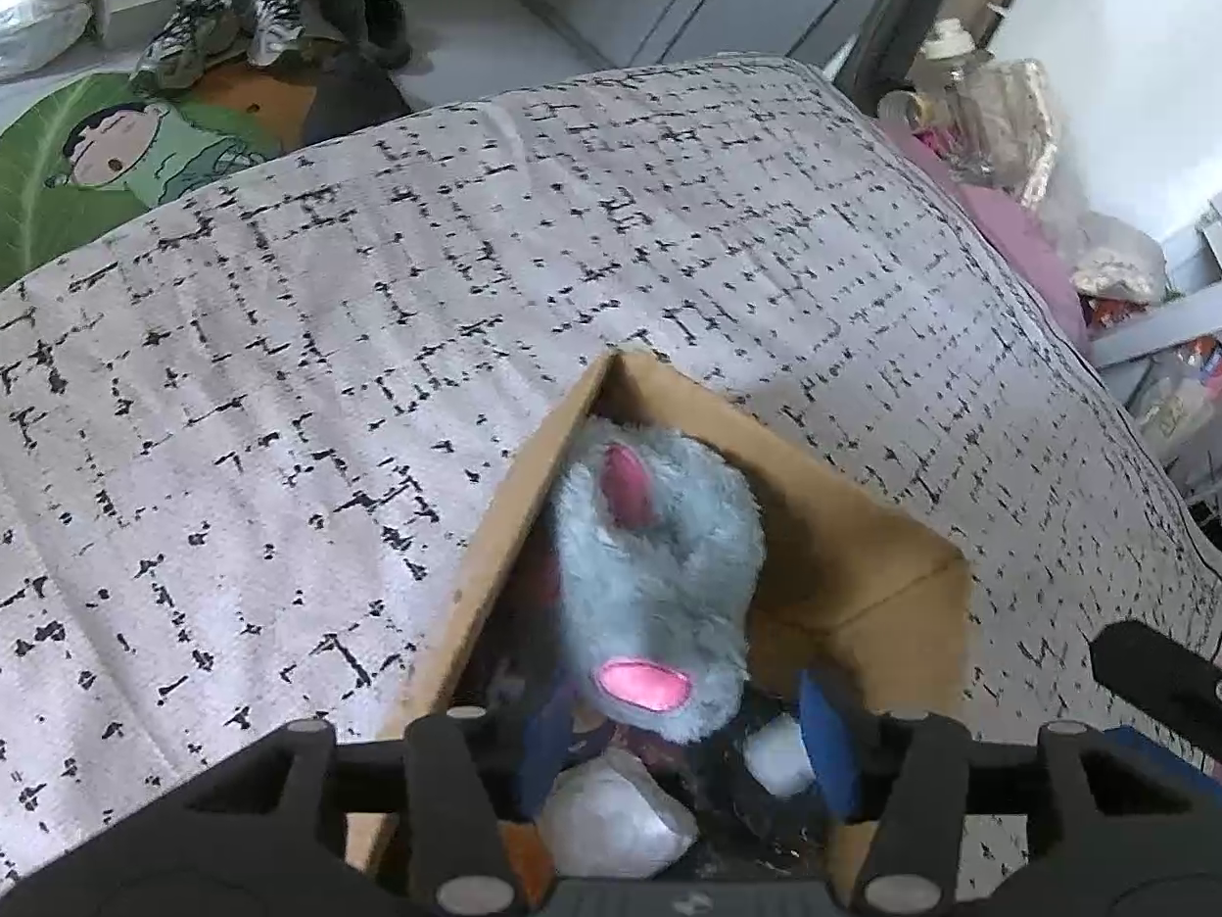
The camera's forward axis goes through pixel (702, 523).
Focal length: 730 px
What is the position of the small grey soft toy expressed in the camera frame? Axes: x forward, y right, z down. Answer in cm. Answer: (20.7, -0.9, 0.4)
